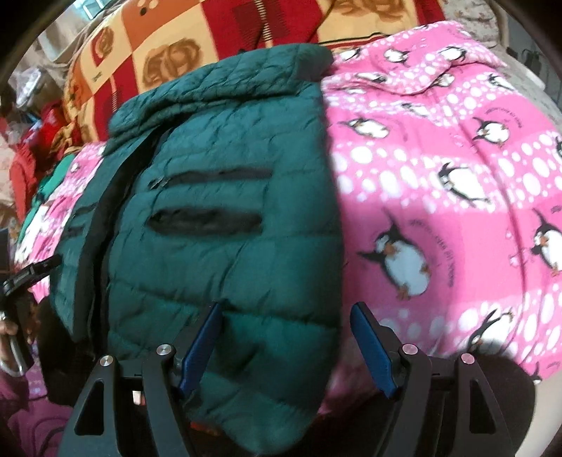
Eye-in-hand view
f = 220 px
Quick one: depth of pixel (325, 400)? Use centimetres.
Estimated at 11.5 centimetres.
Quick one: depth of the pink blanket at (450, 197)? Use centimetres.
Estimated at 14.0 centimetres.
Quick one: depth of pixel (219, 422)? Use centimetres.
Estimated at 9.3 centimetres.
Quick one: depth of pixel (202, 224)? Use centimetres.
Estimated at 14.3 centimetres.
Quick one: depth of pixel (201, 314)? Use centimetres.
Estimated at 9.8 centimetres.
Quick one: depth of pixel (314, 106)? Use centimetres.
Estimated at 18.1 centimetres.
